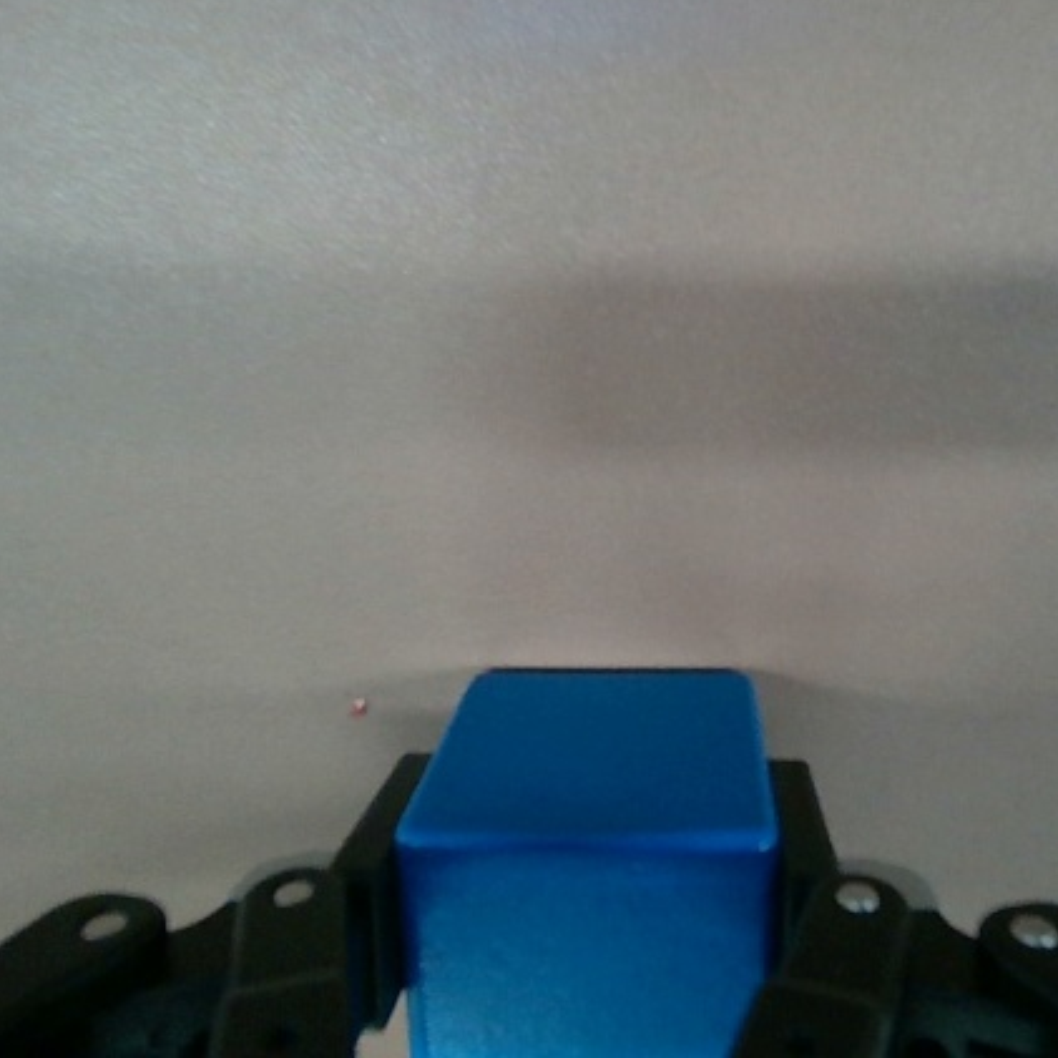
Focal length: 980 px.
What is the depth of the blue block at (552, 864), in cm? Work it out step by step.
Actual span: about 4.9 cm
Opposite edges: (398, 864), (777, 864)
Span in pixels = 777 - 398 = 379 px
Depth = focal length * actual span / span in pixels = 980 * 4.9 / 379 = 12.7 cm
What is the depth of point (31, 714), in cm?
17.4
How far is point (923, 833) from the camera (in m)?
0.177
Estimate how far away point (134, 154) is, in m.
0.153
